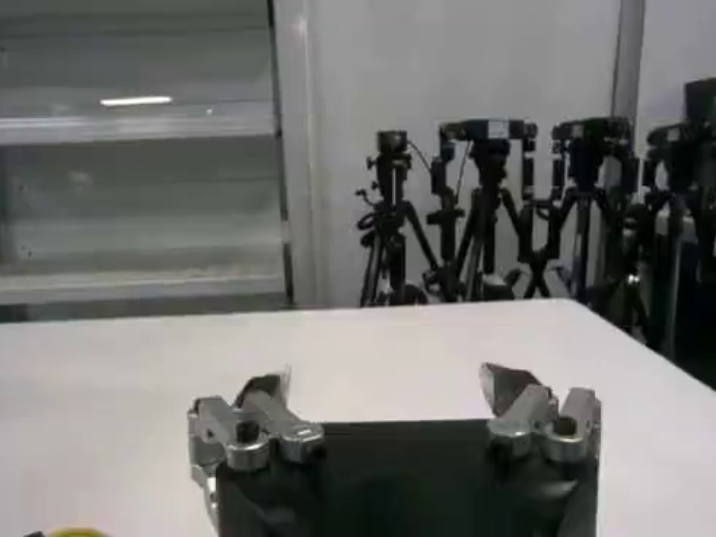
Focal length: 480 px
**Distance of point (474, 51) from the lens?
(A) 162 centimeters (B) 114 centimeters**
(A)

**Quick sanity check: point (245, 92) more than 310 centimeters out from the camera?
(A) No (B) Yes**
(A)

**Where along the depth axis is point (532, 78), counting from the camera?
(A) 330 centimeters (B) 164 centimeters (C) 663 centimeters (D) 82 centimeters**
(B)

**Distance of point (416, 104) from the lens?
(A) 165 centimeters (B) 1423 centimeters (C) 338 centimeters (D) 693 centimeters**
(A)

**Distance of point (238, 145) from the lens?
(A) 147 centimeters (B) 87 centimeters (C) 248 centimeters (D) 418 centimeters**
(A)

**Can you measure point (416, 104) to point (532, 78)?
(A) 20 centimeters (B) 41 centimeters (C) 29 centimeters**
(B)

**Estimate the distance that separates point (32, 296) and point (474, 51).
(A) 277 centimeters (B) 42 centimeters (C) 148 centimeters (D) 79 centimeters**
(C)

**Point (32, 296) is how far from the camera?
(A) 206 centimeters (B) 37 centimeters (C) 116 centimeters (D) 66 centimeters**
(C)

